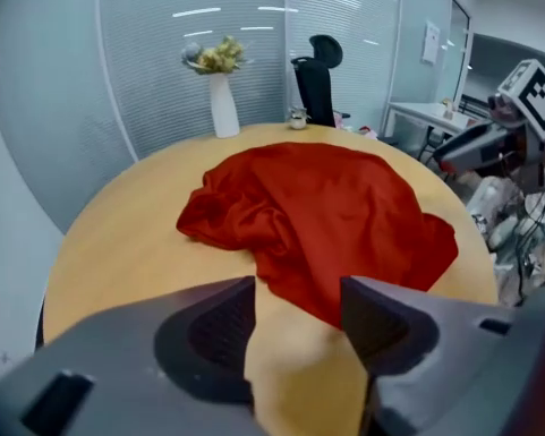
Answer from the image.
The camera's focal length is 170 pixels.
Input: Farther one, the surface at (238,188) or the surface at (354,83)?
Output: The surface at (354,83)
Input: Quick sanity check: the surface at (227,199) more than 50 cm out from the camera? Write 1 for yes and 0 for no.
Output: 0
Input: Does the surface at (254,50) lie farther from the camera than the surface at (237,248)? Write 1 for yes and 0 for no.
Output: 1
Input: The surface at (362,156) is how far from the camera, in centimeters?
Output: Approximately 31.3 cm
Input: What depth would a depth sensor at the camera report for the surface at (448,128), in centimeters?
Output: Approximately 66.8 cm
